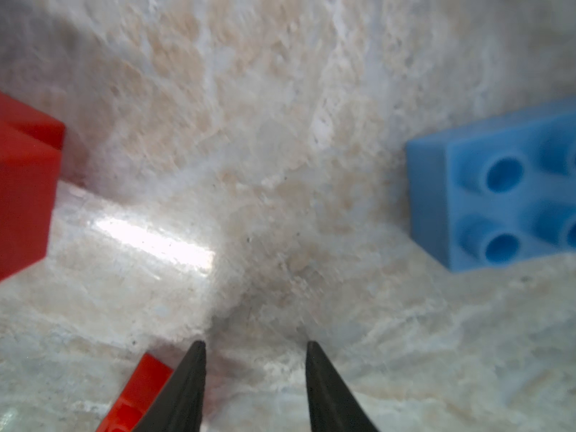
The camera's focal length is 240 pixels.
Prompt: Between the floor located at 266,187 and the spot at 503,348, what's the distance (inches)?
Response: They're about 4.2 in apart.

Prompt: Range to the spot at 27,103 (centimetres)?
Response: About 6.9 cm.

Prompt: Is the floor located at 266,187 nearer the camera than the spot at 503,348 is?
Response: yes

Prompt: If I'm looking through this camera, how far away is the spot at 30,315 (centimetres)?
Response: Its depth is about 9.3 cm.

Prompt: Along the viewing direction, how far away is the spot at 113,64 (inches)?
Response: 2.6 in or so.

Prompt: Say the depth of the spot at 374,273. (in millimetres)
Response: The depth is 90 mm.

